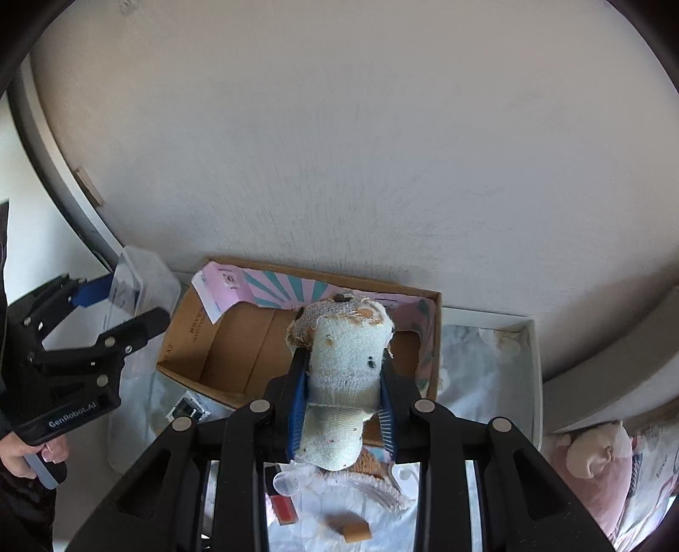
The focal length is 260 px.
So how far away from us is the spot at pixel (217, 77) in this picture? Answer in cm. 14.7cm.
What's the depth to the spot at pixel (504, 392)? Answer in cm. 28.3cm.
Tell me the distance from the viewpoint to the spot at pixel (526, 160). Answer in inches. 6.5in.
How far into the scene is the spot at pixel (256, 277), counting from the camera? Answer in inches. 13.0in.
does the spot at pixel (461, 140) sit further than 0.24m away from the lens Nope.
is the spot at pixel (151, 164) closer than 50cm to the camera Yep.
